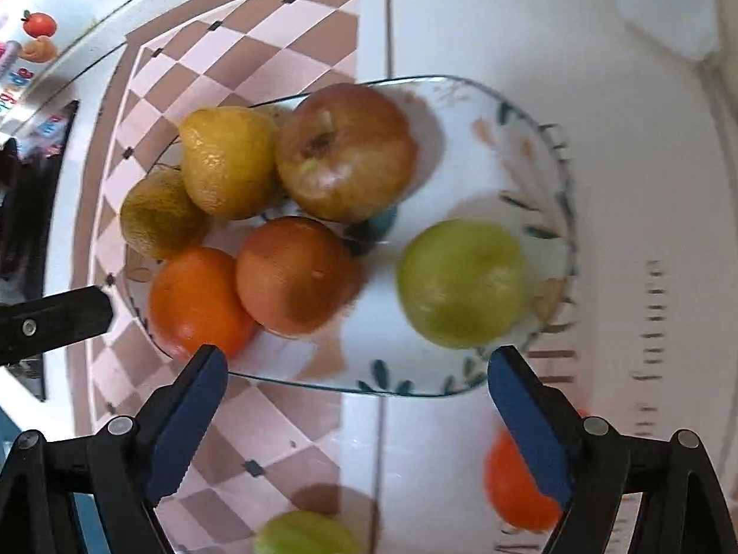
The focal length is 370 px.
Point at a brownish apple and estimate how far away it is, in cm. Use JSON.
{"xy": [347, 153], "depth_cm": 14.2}
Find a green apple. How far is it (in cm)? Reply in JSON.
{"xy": [463, 283], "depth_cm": 12.1}
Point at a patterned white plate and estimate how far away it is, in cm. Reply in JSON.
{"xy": [525, 132], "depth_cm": 15.4}
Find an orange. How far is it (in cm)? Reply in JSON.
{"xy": [516, 488], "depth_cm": 11.8}
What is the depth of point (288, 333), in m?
0.163
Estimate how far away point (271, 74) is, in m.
0.243
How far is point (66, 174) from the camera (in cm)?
33.6
